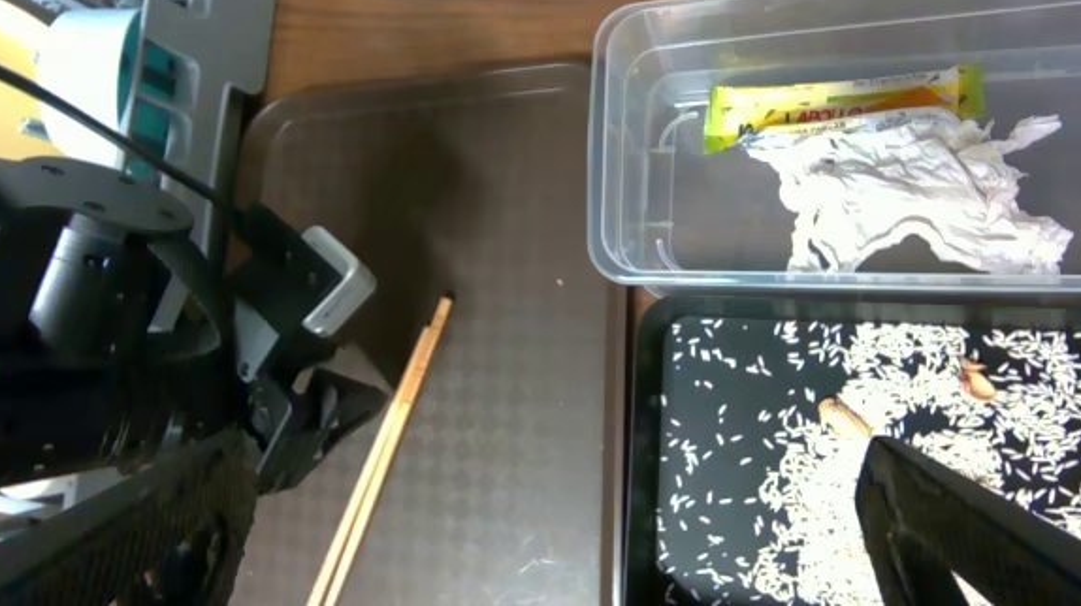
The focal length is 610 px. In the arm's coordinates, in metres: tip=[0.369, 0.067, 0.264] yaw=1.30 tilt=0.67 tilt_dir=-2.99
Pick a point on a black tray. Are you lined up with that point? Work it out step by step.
Black tray: at (1063, 320)
Spot straight below the gripper: (698, 405)
Gap right in the image ≈ 0.177 m
Gap up in the image ≈ 0.044 m
Image right, in the arm's axes = (cos(yaw), sin(yaw)) = (cos(1.30), sin(1.30)) = (0.267, 0.964)
Image up, in the arm's axes = (-sin(yaw), cos(yaw)) = (-0.964, 0.267)
Move = gap right * image right + gap up * image up = 0.177 * (0.267, 0.964) + 0.044 * (-0.964, 0.267) = (0.005, 0.182) m
Goal = tip + move = (0.369, 0.067) + (0.005, 0.182) = (0.374, 0.249) m
Length of the move = sqrt(0.005^2 + 0.182^2) = 0.182 m
Lined up (within 0.02 m)? 0.182 >= 0.02, so no
